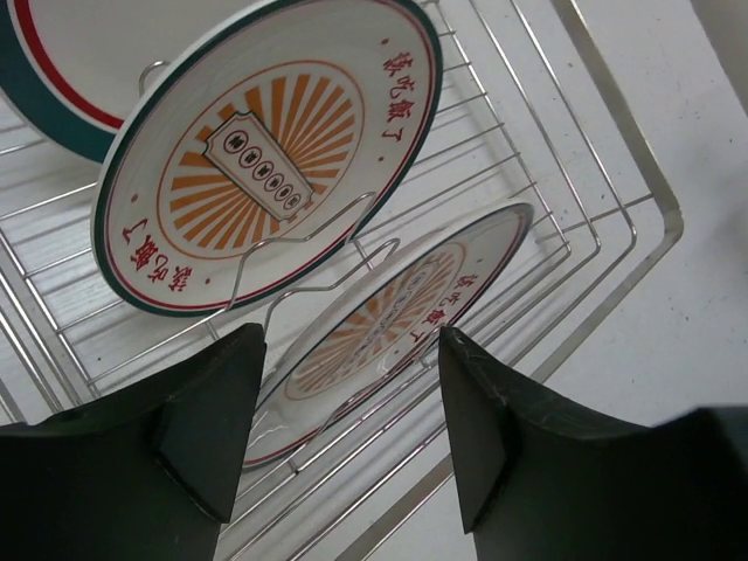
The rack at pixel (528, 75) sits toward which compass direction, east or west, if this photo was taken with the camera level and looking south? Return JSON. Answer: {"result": "west"}
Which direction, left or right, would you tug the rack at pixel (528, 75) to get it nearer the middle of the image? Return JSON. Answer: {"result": "left"}
